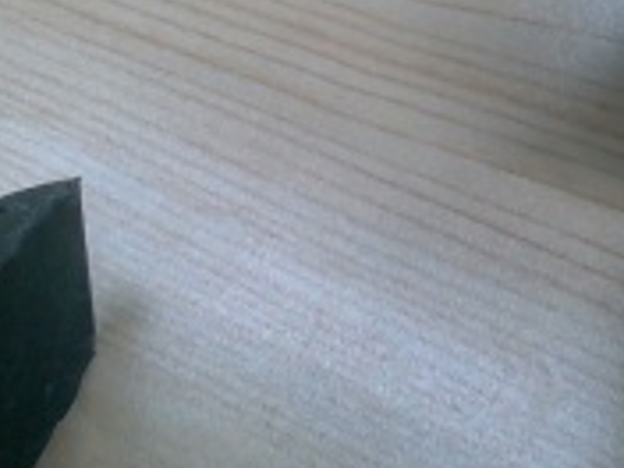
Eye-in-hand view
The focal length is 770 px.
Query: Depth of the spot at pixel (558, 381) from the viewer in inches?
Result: 3.9 inches.
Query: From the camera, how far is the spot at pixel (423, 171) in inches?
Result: 4.4 inches.
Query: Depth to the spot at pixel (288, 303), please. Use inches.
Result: 4.1 inches.
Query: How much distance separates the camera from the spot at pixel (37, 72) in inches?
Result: 4.8 inches.
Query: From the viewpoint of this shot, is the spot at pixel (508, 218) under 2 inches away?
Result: No.
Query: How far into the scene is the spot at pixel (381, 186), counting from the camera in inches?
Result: 4.4 inches.
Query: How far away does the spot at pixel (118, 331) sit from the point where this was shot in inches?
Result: 4.1 inches.
